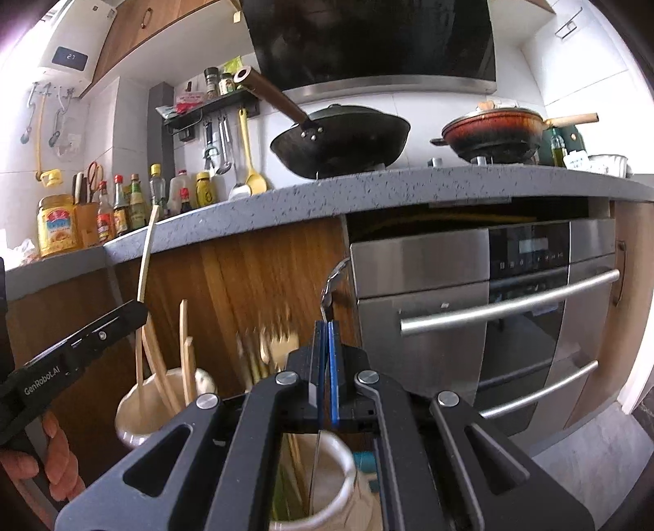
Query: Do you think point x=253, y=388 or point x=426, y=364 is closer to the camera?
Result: Point x=253, y=388.
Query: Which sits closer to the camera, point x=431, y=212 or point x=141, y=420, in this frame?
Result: Point x=141, y=420.
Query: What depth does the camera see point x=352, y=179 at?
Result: 27.9 centimetres.
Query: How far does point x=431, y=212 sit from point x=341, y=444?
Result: 39.4 centimetres.
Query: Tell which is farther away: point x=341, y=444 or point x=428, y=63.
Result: Point x=428, y=63.
